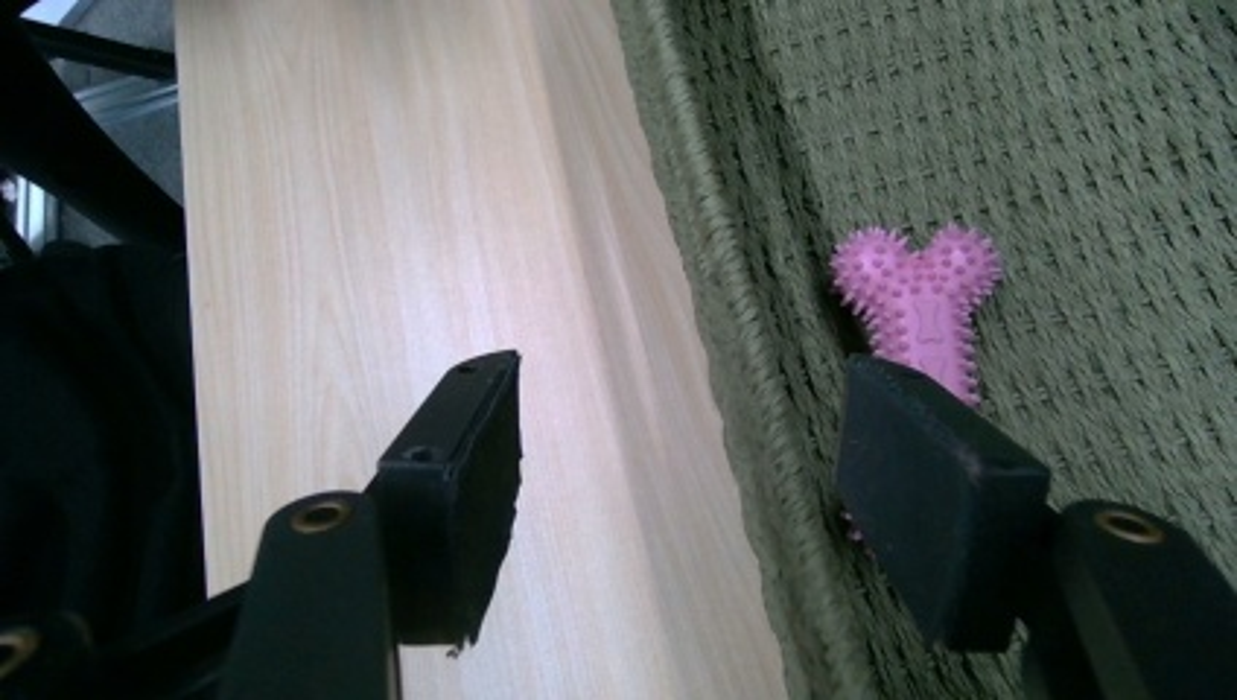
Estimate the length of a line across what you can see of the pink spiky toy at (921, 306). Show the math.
True size ≈ 4.5 cm
Edges: (840, 292), (972, 316)
Size in the image = √((972 - 840)² + (316 - 292)²) = 134 px
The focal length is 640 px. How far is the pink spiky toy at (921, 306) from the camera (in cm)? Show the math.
Distance = focal length · true size / size in the image = 640 · 4.5 / 134 = 21.5 cm
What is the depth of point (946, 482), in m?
0.073
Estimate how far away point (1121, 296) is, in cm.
23.6
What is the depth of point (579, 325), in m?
0.274
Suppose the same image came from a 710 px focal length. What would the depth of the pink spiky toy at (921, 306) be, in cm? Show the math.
Distance = focal length · true size / size in the image = 710 · 4.5 / 134 = 23.8 cm
